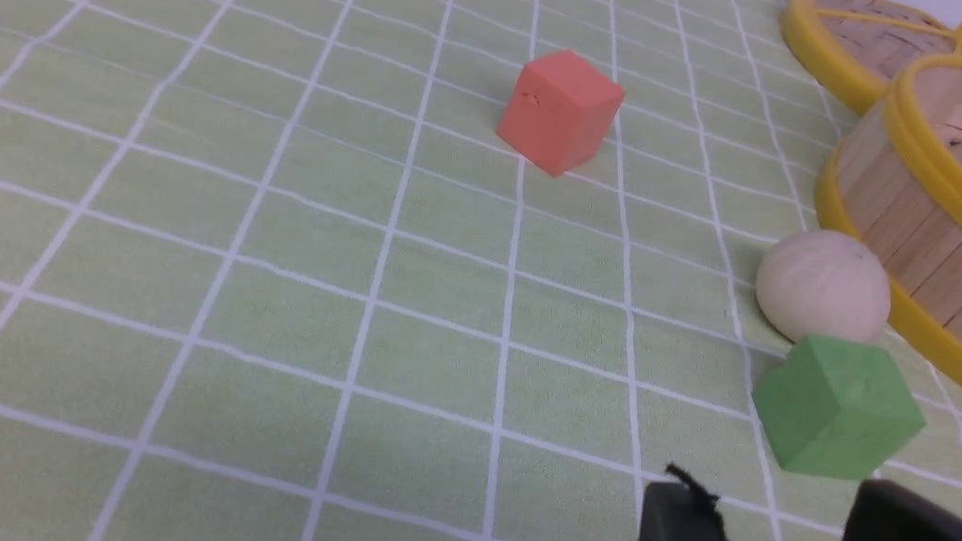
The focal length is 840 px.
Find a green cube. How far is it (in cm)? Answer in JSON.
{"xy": [835, 403], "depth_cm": 26.9}
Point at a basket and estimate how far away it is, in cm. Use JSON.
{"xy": [930, 177], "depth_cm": 35.3}
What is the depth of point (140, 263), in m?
0.261
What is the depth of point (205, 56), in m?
0.344
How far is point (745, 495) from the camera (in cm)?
27.6
